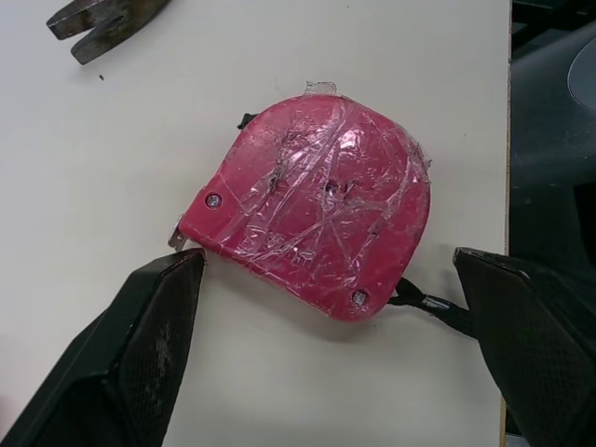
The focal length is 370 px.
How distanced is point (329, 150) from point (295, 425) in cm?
7.3

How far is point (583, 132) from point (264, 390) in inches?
9.24

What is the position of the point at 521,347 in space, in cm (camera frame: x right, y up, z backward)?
(4.4, -2.5, -7.2)

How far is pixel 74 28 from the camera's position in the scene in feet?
0.357

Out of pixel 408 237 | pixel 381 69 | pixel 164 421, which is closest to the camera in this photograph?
pixel 164 421

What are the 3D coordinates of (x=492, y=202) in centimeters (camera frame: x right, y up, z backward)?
(6.1, 0.7, -11.6)

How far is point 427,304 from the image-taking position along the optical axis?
0.105 meters

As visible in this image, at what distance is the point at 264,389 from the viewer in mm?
98

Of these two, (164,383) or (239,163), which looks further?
(239,163)

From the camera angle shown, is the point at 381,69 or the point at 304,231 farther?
the point at 381,69

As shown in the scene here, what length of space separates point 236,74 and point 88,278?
7.9cm

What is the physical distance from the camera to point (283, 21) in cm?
12.8

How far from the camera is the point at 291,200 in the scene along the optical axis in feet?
0.302

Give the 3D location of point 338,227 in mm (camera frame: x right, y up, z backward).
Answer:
(10, -1, -91)

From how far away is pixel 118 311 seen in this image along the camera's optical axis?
0.213ft

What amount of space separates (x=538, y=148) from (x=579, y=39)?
0.217 ft

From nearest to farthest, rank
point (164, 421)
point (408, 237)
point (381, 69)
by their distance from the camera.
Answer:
point (164, 421)
point (408, 237)
point (381, 69)

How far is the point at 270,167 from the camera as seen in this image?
0.308 feet

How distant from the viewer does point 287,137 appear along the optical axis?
0.313ft

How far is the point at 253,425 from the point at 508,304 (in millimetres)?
69

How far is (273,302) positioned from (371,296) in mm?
30

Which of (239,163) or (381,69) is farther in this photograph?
(381,69)

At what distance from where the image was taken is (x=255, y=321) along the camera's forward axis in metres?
0.102
